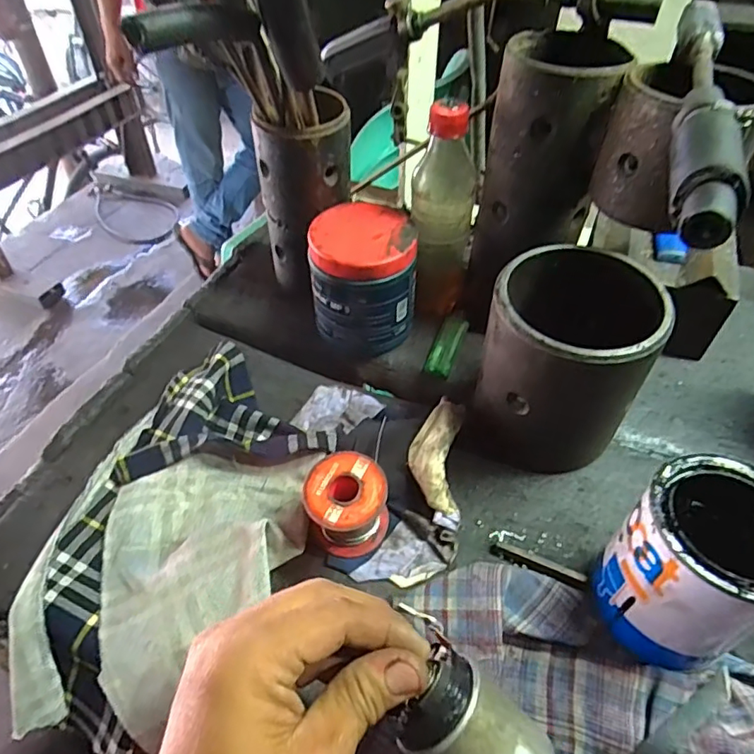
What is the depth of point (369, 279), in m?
0.43
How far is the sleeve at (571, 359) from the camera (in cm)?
39.3
